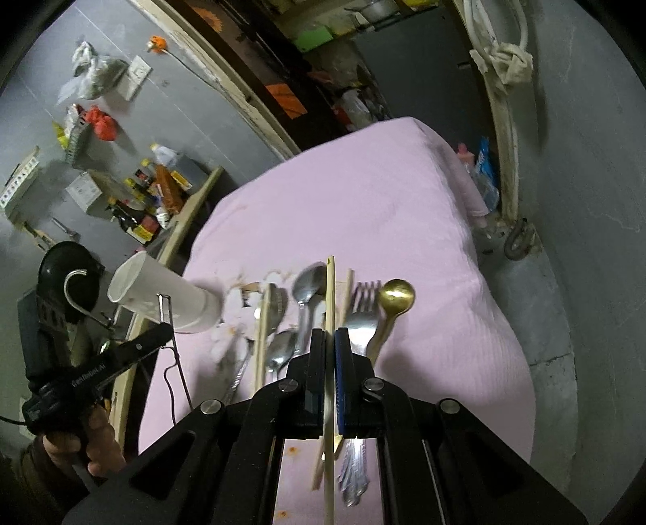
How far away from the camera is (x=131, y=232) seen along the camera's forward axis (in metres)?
0.786

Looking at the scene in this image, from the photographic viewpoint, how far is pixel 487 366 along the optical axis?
132 mm

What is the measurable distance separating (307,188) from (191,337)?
0.281m

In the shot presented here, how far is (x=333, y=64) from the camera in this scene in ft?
4.322

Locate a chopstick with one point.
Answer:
(330,291)

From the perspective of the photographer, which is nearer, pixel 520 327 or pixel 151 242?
pixel 520 327

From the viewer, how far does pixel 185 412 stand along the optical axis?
0.246 meters

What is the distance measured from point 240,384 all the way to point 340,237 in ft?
0.615

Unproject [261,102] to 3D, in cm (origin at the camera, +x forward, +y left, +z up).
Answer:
(63.3, 20.1, 53.8)

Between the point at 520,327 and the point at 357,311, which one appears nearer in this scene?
the point at 357,311

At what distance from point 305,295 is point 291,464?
0.157 meters

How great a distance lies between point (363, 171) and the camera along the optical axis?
12.11 inches

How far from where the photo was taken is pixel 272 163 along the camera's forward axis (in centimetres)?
77.8

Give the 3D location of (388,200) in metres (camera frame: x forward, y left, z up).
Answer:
(0.259, -0.069, 0.079)

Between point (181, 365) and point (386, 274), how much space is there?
310 millimetres

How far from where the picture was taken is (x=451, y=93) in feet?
2.437

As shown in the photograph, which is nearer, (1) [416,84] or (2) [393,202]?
(2) [393,202]

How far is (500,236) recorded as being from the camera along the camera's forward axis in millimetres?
870
